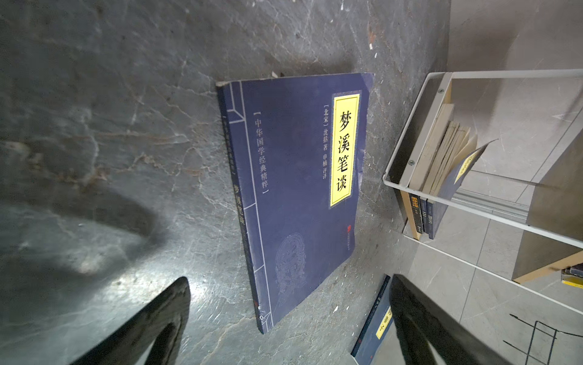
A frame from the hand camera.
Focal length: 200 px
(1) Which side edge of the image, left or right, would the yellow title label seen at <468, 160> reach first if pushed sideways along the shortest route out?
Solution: Right
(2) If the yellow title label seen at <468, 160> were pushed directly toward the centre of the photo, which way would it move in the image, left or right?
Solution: Left
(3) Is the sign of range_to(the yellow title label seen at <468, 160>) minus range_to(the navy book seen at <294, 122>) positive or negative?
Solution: Positive
